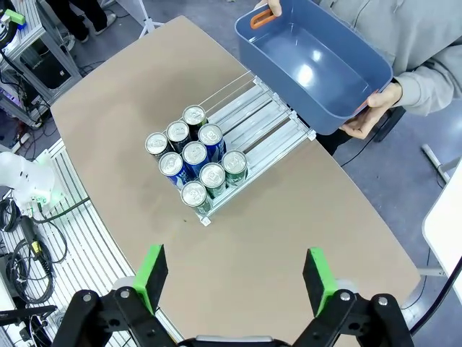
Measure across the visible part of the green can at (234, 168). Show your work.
True span ≈ 4.7 cm
Edges: (224, 168), (247, 168)
Span in pixels = 247 - 224 = 23 px
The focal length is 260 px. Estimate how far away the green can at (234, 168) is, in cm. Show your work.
Depth = focal length · true span / span in pixels = 260 · 4.7 / 23 = 53.1 cm
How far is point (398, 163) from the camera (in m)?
1.579
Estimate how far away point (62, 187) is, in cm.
81.0
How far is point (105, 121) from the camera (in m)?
0.719
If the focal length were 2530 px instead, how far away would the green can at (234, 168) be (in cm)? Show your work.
Depth = focal length · true span / span in pixels = 2530 · 4.7 / 23 = 517.0 cm
